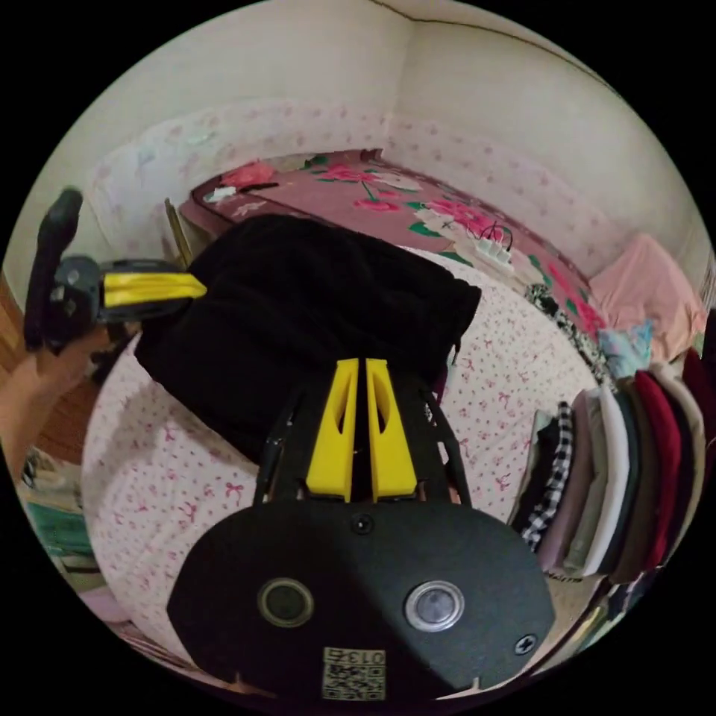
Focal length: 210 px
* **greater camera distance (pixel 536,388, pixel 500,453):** pixel 536,388
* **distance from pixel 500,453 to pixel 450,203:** 1.36 m
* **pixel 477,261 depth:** 0.61 m
